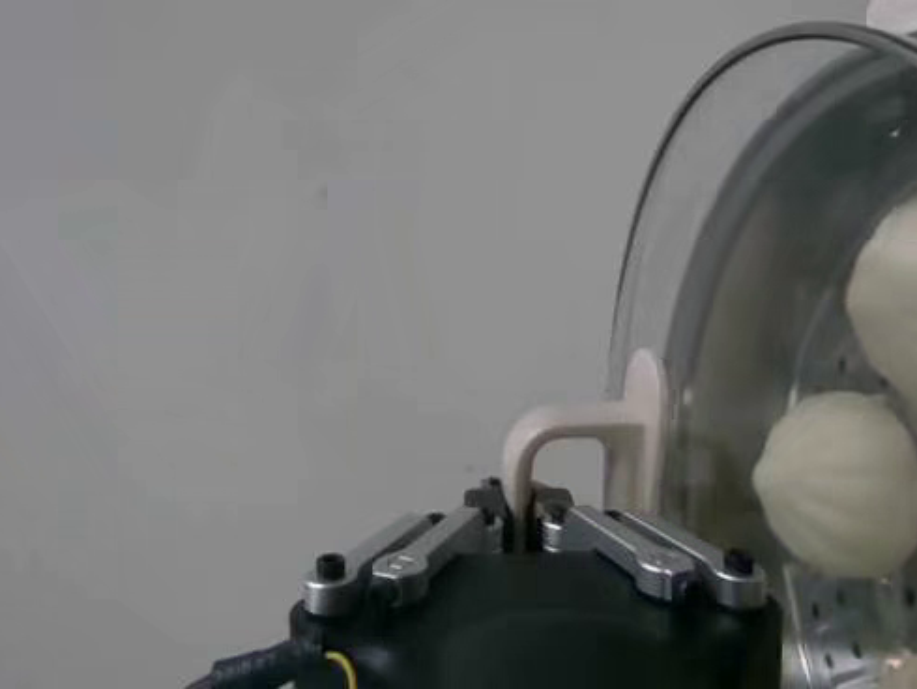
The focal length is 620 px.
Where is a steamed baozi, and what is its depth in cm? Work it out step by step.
Pixel: (839, 483)
Endpoints: (837, 392), (837, 575)
Apparent span = 575 - 392 = 183 px
Physical span ≈ 7.5 cm
Depth = focal length · physical span / apparent span = 620 · 7.5 / 183 = 25.4 cm
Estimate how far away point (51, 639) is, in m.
0.56
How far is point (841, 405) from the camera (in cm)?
25.6
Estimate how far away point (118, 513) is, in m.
0.55
